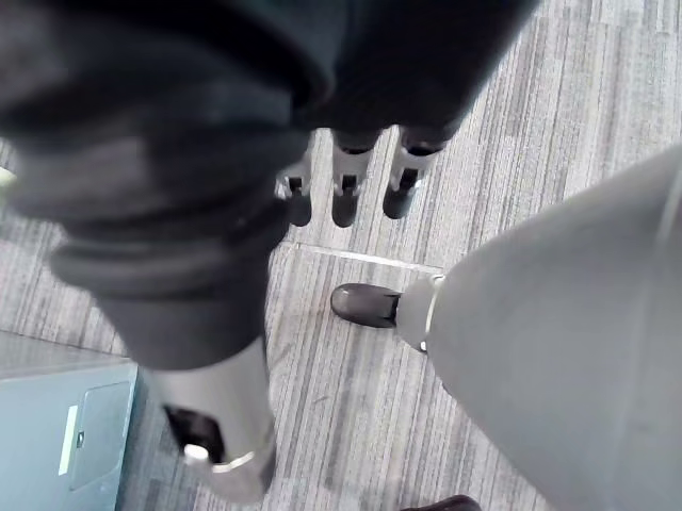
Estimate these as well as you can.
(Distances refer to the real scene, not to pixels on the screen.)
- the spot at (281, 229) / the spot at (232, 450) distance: 4.6 cm.
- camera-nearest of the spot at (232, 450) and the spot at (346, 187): The spot at (232, 450).
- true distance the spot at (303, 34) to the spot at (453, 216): 56.1 cm.
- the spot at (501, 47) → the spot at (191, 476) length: 66.6 cm.
